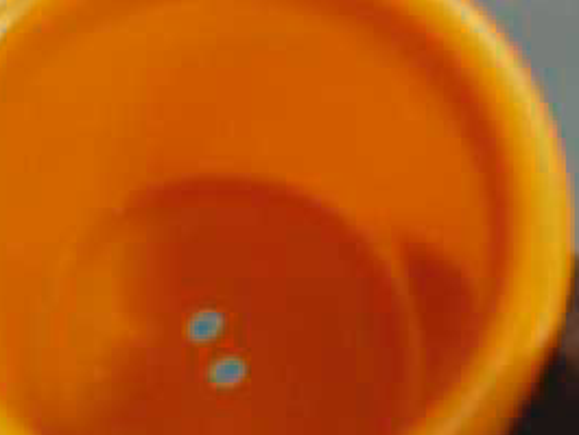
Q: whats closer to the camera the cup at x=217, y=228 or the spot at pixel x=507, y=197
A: The spot at pixel x=507, y=197.
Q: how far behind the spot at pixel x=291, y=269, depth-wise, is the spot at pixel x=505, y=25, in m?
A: 0.201 m.
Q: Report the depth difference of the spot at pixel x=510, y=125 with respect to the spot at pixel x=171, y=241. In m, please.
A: -0.037 m.
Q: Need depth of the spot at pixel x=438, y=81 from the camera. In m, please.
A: 0.129 m.
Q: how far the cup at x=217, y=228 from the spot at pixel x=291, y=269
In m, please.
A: 0.010 m.
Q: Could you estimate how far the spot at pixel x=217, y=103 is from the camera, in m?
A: 0.147 m.
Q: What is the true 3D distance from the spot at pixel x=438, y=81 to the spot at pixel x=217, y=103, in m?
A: 0.028 m.
